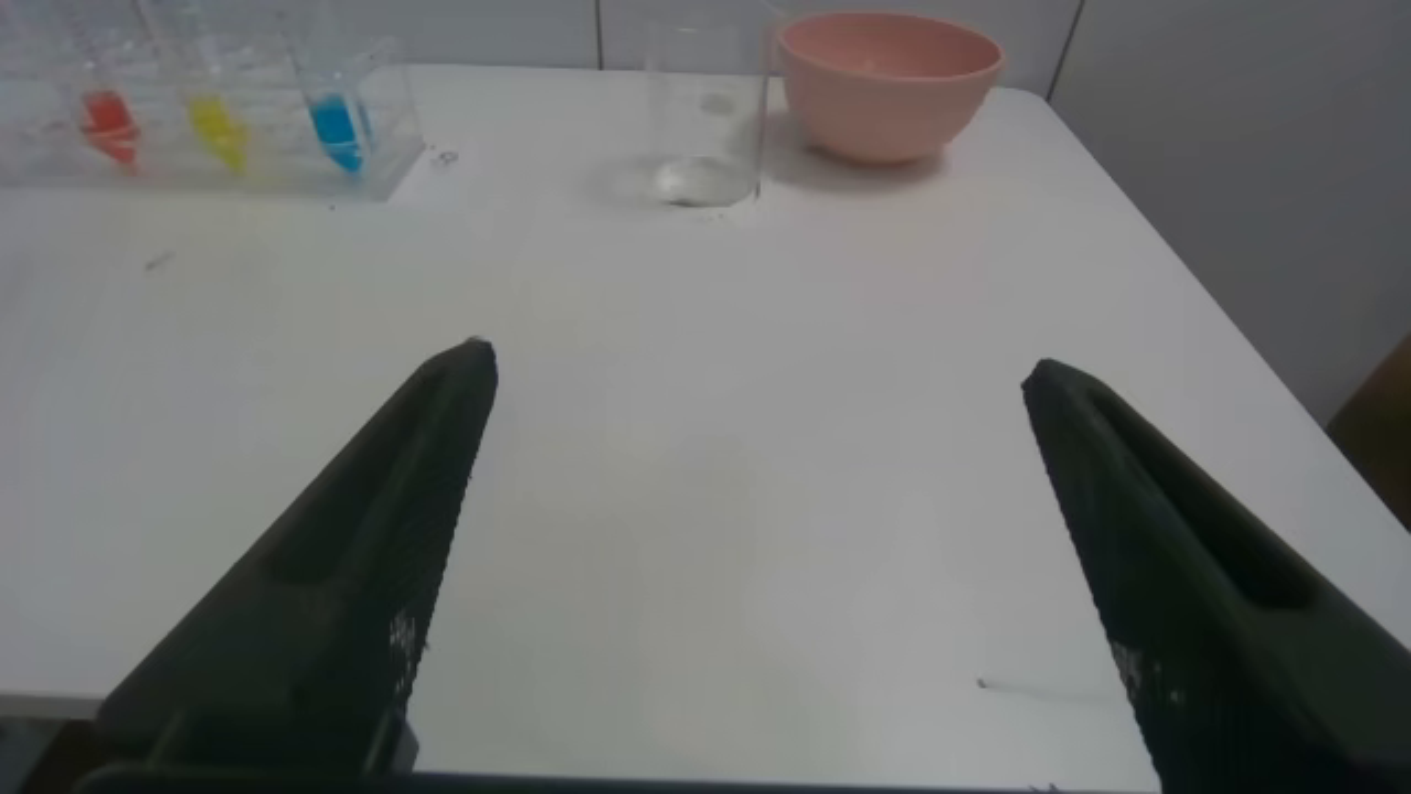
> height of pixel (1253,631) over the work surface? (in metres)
Its height is 0.153 metres.
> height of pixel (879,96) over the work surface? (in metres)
It's 0.062 metres up.
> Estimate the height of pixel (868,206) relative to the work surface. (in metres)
Its height is 0.000 metres.
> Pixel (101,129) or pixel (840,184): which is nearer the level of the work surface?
It's pixel (840,184).
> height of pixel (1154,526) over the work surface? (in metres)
Its height is 0.150 metres.
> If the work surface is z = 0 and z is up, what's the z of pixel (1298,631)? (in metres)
It's 0.153 metres up.
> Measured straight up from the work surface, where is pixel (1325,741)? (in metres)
Its height is 0.155 metres.
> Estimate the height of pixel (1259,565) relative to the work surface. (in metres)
Its height is 0.151 metres.
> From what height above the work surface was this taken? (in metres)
The camera is at 0.218 metres.
